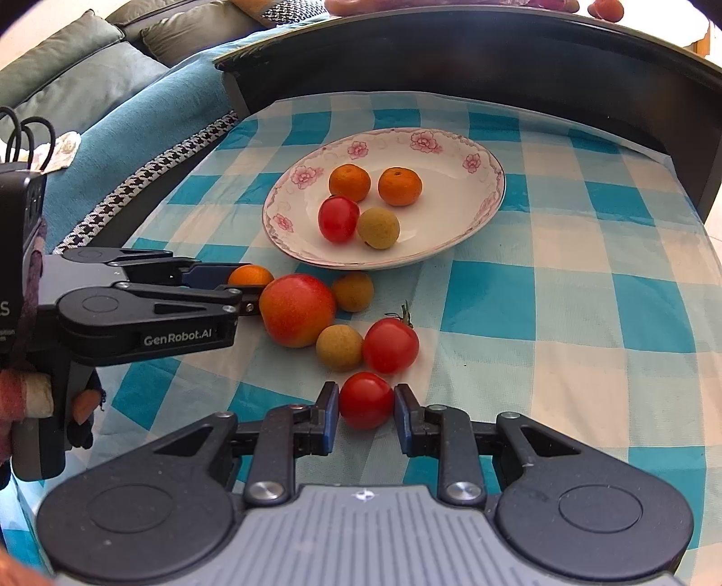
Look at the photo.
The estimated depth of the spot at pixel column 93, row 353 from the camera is 3.8in.
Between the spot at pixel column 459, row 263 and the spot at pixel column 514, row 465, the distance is 6.6in.
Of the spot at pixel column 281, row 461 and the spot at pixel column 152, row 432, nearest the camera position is the spot at pixel column 281, row 461.
